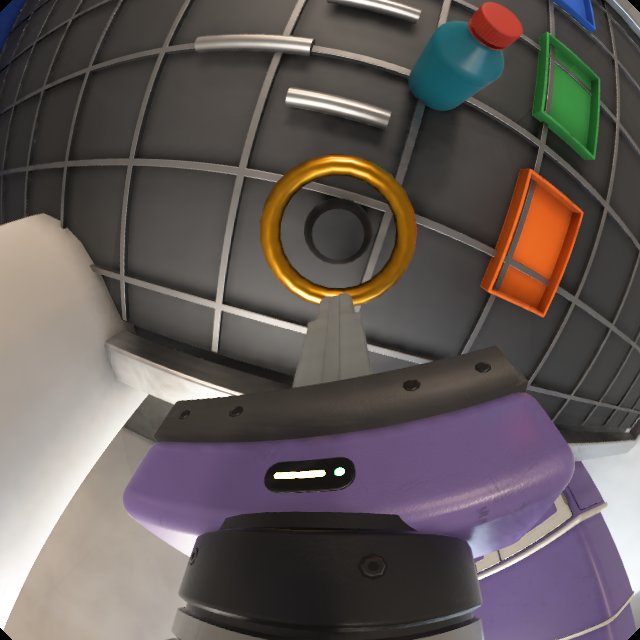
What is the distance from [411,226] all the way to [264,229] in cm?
10.3

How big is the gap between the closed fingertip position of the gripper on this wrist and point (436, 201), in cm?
14.8

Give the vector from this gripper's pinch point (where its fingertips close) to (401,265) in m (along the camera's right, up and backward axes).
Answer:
(0.046, 0.033, 0.002)

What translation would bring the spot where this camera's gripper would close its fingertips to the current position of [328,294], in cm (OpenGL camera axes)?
(-0.7, 1.3, -1.3)

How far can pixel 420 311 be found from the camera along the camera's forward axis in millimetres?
269

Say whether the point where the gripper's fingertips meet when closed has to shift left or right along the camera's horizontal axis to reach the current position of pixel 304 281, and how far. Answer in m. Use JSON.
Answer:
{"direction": "left", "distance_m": 0.024}

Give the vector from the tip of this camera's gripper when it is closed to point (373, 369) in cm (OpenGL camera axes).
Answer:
(4.9, -6.4, -11.8)

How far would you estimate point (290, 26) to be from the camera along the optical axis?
5.60 inches

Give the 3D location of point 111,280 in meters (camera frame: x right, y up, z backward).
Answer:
(-0.275, 0.052, -0.276)

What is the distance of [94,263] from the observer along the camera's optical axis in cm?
26.7

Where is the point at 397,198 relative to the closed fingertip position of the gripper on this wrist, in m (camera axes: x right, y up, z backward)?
(0.040, 0.076, 0.022)

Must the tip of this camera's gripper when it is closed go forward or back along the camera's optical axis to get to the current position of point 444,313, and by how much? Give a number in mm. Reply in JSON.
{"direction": "forward", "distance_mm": 83}

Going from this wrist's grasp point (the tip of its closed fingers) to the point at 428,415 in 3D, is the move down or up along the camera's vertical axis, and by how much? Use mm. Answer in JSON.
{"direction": "down", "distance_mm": 29}

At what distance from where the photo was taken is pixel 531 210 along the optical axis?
204mm

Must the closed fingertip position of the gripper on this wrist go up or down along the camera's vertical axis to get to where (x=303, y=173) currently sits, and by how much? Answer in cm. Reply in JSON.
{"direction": "up", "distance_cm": 9.2}

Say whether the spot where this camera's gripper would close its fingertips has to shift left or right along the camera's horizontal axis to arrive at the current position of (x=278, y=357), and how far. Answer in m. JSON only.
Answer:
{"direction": "left", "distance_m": 0.061}

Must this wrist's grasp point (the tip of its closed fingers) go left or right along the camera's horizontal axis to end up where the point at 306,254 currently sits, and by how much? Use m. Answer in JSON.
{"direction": "left", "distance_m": 0.026}

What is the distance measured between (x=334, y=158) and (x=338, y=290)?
9.6 cm

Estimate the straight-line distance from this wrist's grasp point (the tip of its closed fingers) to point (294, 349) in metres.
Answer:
0.127

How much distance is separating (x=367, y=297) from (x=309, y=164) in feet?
0.341
